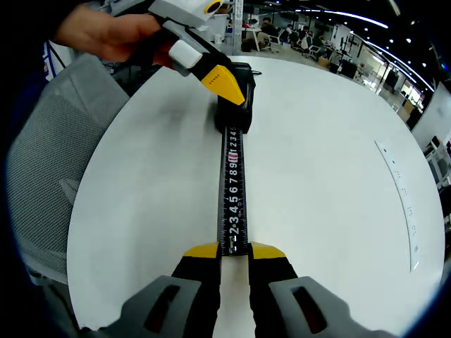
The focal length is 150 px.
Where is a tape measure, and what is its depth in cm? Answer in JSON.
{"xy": [232, 222], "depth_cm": 12.0}
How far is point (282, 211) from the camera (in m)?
0.15
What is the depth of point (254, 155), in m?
0.18
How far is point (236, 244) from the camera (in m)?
0.11
